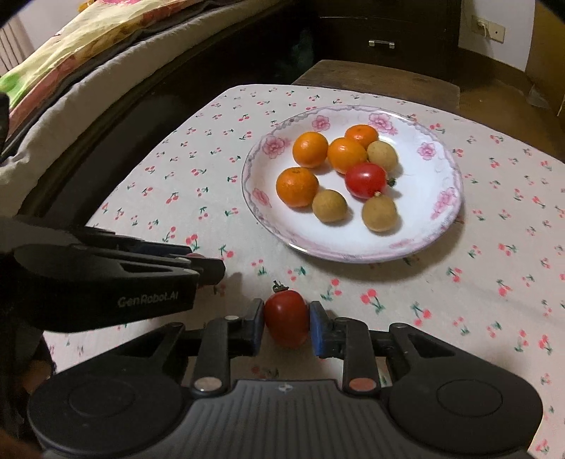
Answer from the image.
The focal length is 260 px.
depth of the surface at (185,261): 5.8 inches.
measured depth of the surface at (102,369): 2.1 inches.
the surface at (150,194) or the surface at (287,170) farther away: The surface at (150,194).
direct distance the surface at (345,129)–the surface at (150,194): 9.2 inches.
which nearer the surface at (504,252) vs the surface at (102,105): The surface at (504,252).
